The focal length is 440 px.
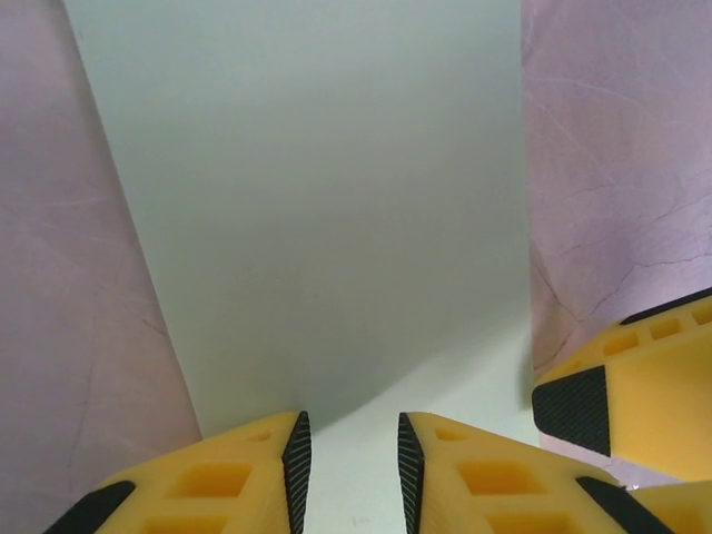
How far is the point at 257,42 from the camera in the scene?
7.4cm

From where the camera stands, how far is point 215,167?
2.93 inches

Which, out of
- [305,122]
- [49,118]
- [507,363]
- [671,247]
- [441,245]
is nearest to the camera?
[49,118]

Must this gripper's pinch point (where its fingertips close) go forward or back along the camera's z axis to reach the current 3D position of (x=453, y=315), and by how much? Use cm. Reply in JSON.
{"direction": "forward", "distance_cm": 1.9}

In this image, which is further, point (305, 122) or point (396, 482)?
point (396, 482)

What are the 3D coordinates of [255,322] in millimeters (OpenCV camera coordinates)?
(-18, 10, 84)

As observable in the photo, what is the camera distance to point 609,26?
12.2 centimetres

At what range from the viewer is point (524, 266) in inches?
4.84

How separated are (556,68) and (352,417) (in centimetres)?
10.4

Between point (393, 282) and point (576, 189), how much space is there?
70 mm

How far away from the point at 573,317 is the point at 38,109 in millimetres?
146

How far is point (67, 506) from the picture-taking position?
0.07m

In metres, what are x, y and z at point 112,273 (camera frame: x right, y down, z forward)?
(-0.038, 0.001, 0.069)

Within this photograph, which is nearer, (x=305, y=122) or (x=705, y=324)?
(x=305, y=122)

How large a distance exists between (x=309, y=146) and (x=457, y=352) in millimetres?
66

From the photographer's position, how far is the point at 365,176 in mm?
90

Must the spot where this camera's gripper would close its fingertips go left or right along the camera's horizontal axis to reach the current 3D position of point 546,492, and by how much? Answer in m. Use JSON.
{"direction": "right", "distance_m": 0.026}

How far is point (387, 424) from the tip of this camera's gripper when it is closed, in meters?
0.02

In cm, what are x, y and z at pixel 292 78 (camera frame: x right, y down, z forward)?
(-1.0, -3.4, 7.8)

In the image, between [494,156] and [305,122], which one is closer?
[305,122]

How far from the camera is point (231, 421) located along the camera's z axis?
0.09 metres

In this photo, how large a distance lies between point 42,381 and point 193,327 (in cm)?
2.3

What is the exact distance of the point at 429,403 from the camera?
4.46 inches

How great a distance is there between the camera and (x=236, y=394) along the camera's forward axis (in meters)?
0.08

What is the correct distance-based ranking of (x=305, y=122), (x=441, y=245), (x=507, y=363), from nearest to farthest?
(x=305, y=122)
(x=441, y=245)
(x=507, y=363)

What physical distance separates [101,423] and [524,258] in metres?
0.11

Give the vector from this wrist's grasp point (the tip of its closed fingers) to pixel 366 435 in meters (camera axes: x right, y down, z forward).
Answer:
(0.003, 0.005, 0.011)
